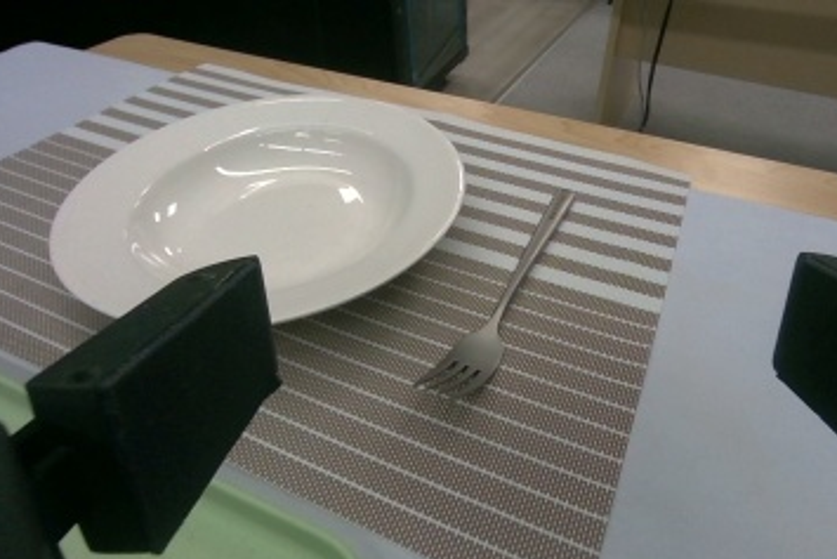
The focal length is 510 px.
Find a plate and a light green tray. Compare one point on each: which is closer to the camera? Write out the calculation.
Plate: pixel (305, 182), depth ~ 33.3 cm
Light green tray: pixel (236, 531), depth ~ 18.5 cm
Compare the depths: 18.5 < 33.3
Closer to the camera: light green tray
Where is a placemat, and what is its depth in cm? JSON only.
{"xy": [479, 477], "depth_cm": 20.6}
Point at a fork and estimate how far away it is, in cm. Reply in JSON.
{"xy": [458, 376], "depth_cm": 23.9}
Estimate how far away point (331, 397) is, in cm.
23.0
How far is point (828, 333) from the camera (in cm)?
7.0
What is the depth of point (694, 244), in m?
0.310
